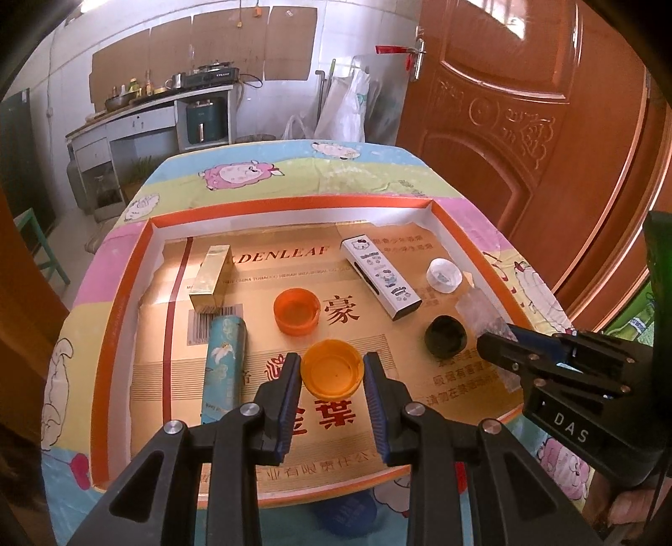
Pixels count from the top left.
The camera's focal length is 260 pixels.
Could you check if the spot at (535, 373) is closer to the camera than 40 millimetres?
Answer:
No.
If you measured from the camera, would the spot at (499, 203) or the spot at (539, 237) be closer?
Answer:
Going with the spot at (539, 237).
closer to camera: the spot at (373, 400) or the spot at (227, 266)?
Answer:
The spot at (373, 400) sits closer.
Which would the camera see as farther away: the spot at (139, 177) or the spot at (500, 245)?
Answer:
The spot at (139, 177) is further.
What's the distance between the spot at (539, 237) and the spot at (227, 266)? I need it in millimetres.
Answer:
621 millimetres or so.
